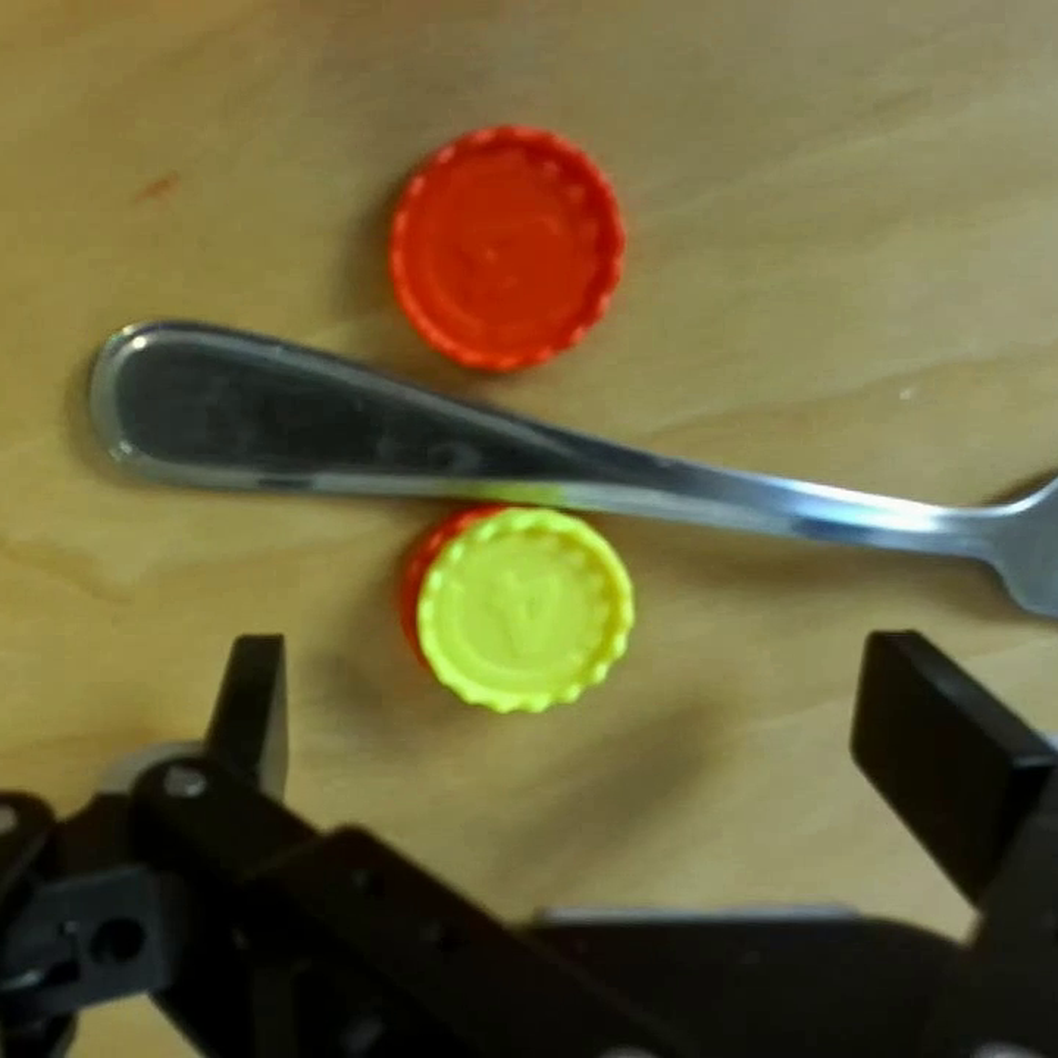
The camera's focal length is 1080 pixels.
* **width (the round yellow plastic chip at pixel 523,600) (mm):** 32
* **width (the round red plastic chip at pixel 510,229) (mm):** 31
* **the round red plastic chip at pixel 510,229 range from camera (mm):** 145
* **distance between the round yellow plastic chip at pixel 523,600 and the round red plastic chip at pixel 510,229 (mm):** 53
